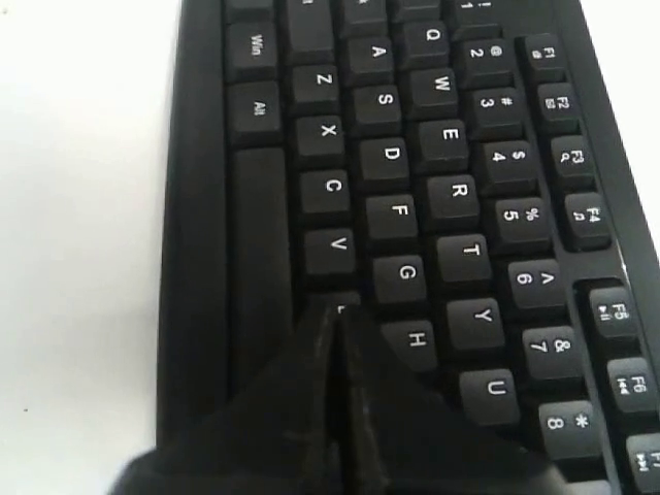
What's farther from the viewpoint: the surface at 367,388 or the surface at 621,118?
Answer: the surface at 621,118
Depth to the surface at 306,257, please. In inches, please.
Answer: 5.8 inches
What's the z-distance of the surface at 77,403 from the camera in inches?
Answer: 5.8 inches
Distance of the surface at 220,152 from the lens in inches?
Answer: 6.3 inches
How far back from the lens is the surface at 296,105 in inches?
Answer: 6.4 inches
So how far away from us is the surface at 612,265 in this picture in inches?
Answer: 5.9 inches
